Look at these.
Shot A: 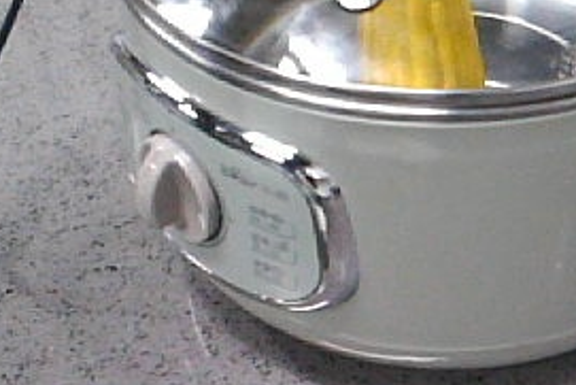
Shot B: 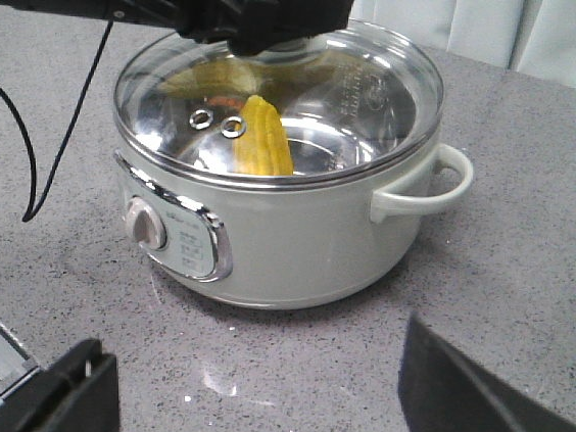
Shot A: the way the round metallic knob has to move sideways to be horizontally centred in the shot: right.
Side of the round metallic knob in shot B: left.
